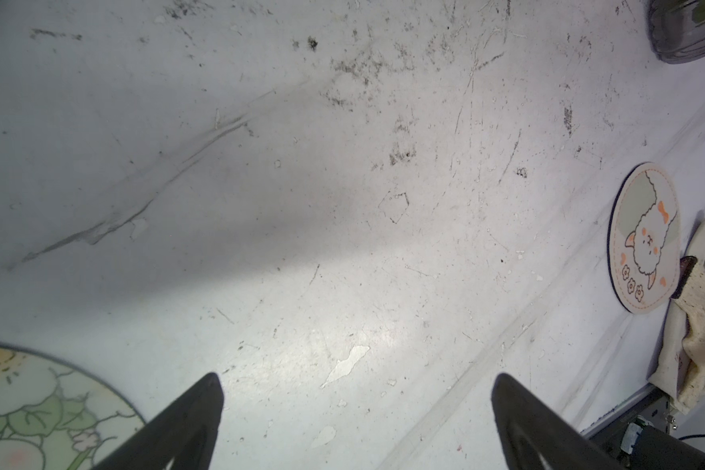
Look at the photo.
Question: To get my fingers lined up with the lamb coaster at (642, 236), which way and how far do I move sideways? Round it. Reply in plain English.
Answer: The left/right displacement of the lamb coaster at (642, 236) relative to the tool tip is 35 centimeters to the right.

Question: how far forward along the approach axis is the lamb coaster at (642, 236) relative to the finger tips
Round it. Reply in plain English.
Answer: Only counting the approach direction, the lamb coaster at (642, 236) is forward of the fingertip plane by 24 centimeters.

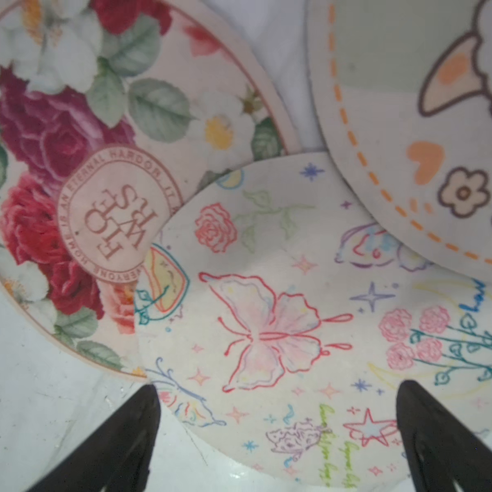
Question: To get my fingers lined up with the rose coaster at (58, 148), which way and how far do I move sideways? Round it. Reply in plain English.
Answer: The left/right displacement of the rose coaster at (58, 148) relative to the tool tip is 10 centimeters to the left.

Question: how far forward along the approach axis is the sheep coaster at (483, 148) relative to the finger tips
Round it. Reply in plain English.
Answer: Only counting the approach direction, the sheep coaster at (483, 148) is forward of the fingertip plane by 4 centimeters.

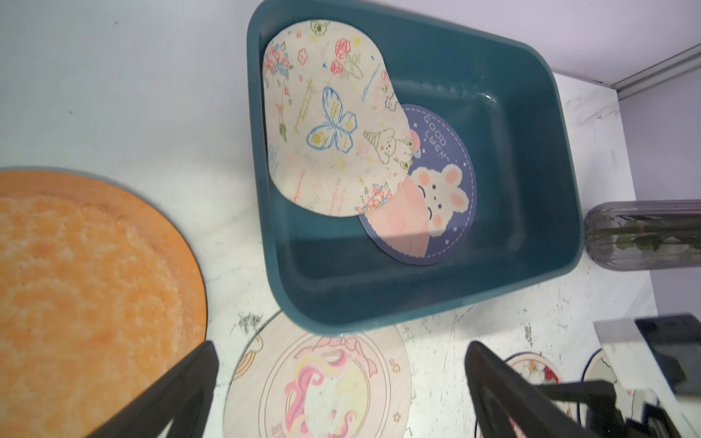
Question: To get my fingers lined up with the navy bunny coaster at (439, 189), which way and how far do I move sideways? Round it. Reply in plain English.
Answer: The left/right displacement of the navy bunny coaster at (439, 189) relative to the tool tip is 11 centimeters to the right.

Question: how far forward along the approach axis is the navy bunny coaster at (439, 189) relative to the finger tips
Round it. Reply in plain English.
Answer: Only counting the approach direction, the navy bunny coaster at (439, 189) is forward of the fingertip plane by 21 centimeters.

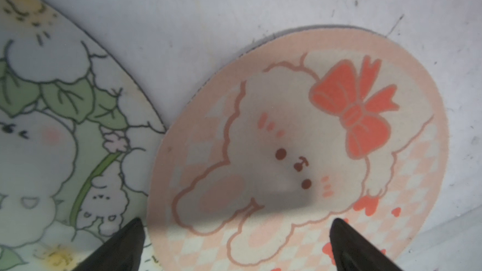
Question: To get my fingers lined up with the flat pink puppy coaster at (294, 147), which way and how far do I move sideways? Round it. Reply in plain English.
Answer: The left/right displacement of the flat pink puppy coaster at (294, 147) relative to the tool tip is 3 centimeters to the right.

